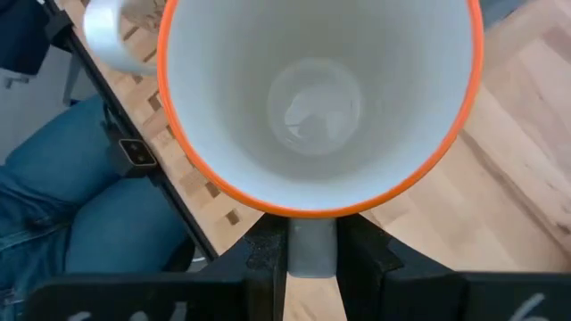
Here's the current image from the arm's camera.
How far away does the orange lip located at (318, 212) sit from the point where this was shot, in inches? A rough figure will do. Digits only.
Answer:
3
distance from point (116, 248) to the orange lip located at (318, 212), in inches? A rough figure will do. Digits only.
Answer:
23
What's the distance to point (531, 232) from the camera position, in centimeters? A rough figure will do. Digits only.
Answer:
31
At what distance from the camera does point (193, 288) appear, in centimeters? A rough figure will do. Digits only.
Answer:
3
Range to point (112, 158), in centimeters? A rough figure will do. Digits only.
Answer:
36
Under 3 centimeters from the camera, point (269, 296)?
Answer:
No
